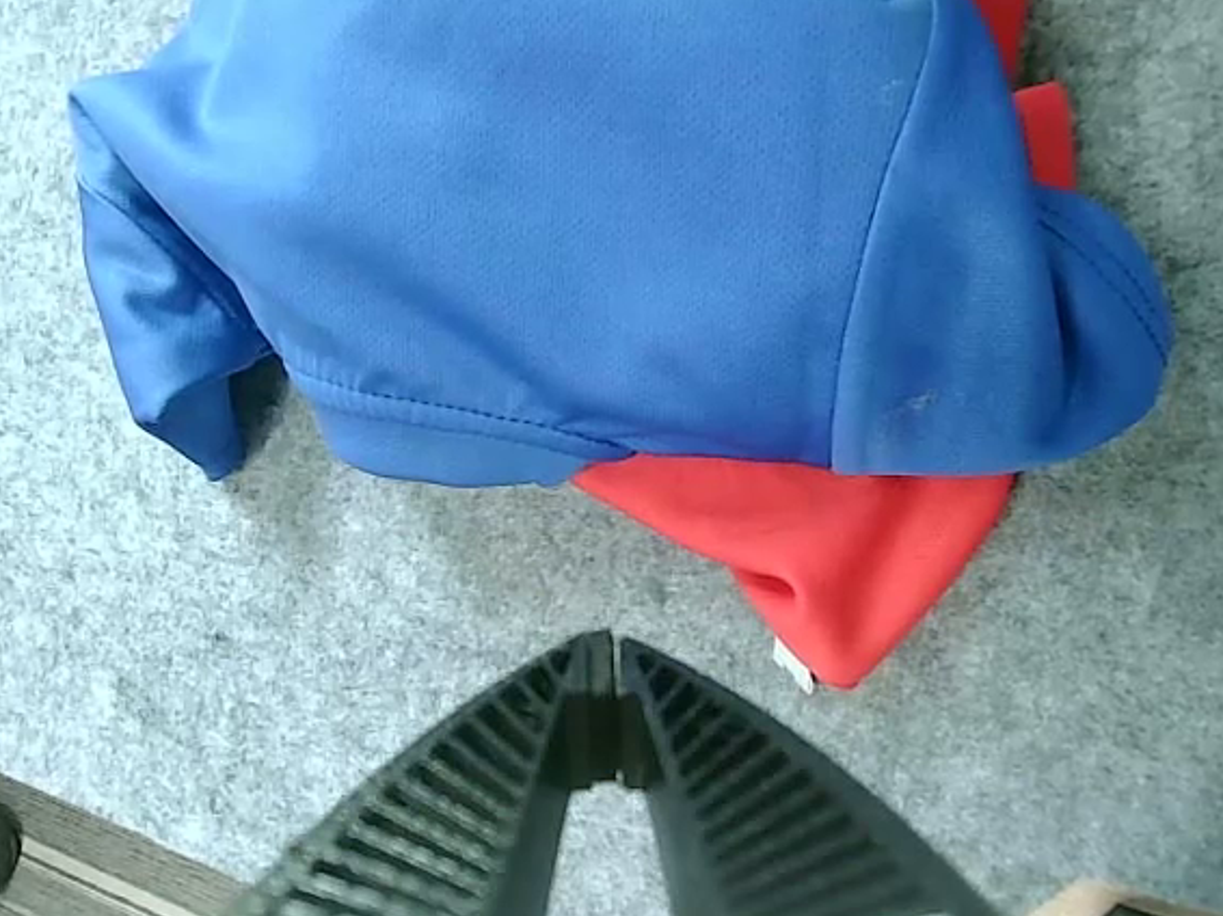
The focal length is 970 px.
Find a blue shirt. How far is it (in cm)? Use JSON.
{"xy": [608, 214], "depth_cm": 19.8}
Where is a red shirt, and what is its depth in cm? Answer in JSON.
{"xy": [865, 545], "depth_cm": 23.6}
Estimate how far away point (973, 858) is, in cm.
25.1
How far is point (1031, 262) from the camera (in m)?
0.191
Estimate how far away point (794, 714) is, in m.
0.268
